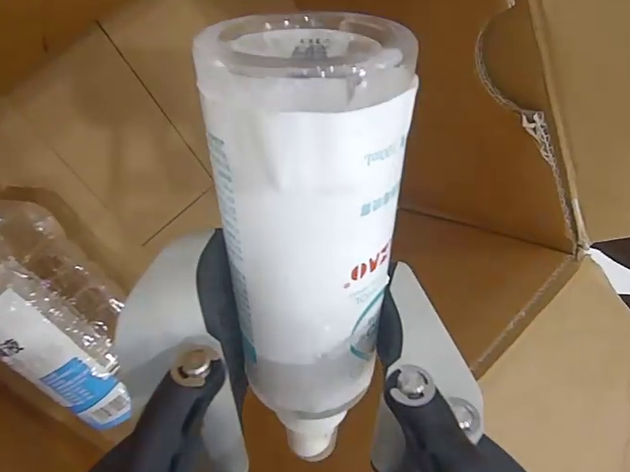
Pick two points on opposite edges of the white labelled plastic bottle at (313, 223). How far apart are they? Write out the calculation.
True span ≈ 12.3 cm
Edges: (303, 14), (325, 455)
Apparent span = √((325 - 303)² + (455 - 14)²) = 442 px
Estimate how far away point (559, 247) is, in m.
0.25
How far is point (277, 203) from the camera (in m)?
0.09
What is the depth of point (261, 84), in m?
0.07
